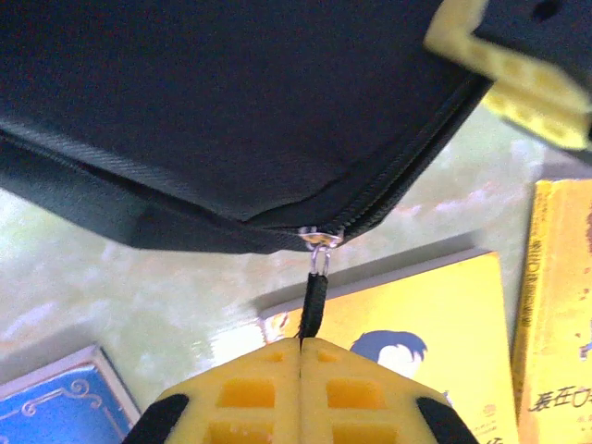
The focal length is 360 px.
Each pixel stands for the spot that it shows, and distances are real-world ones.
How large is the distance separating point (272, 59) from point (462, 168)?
0.445ft

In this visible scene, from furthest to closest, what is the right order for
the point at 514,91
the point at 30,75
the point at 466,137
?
1. the point at 466,137
2. the point at 30,75
3. the point at 514,91

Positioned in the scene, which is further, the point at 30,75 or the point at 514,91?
the point at 30,75

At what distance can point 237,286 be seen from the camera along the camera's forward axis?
200 mm

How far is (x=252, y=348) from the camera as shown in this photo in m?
0.209

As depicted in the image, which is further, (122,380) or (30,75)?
(122,380)

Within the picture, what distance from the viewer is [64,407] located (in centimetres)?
17.2

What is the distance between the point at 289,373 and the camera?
7.2 centimetres

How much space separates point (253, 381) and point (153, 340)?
0.480ft

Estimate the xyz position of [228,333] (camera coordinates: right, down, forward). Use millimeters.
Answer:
(-38, 63, 204)

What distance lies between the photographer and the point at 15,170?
0.143 m

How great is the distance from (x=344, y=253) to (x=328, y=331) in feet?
0.146

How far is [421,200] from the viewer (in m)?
0.214

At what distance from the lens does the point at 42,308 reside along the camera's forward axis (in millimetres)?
181

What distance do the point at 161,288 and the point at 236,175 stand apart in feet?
0.309

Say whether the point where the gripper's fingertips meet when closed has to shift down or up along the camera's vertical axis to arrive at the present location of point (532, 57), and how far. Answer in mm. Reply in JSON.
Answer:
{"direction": "up", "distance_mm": 71}

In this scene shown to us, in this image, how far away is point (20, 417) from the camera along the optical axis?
0.170m

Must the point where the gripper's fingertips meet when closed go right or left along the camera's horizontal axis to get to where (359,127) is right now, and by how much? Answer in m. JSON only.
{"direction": "right", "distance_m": 0.022}

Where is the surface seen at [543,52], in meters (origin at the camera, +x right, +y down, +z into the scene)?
(0.060, -0.041, 0.088)

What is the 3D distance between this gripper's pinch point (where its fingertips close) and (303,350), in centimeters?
1.3

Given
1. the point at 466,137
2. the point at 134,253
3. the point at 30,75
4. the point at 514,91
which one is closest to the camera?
the point at 514,91

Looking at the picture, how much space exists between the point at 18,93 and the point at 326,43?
4.62 inches

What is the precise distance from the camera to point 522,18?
0.304ft

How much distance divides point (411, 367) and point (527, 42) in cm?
18.4

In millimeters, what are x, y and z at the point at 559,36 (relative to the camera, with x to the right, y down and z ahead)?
(63, -44, 86)

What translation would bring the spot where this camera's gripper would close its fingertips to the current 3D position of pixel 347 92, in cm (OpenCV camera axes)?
(1.8, -7.9, 4.3)
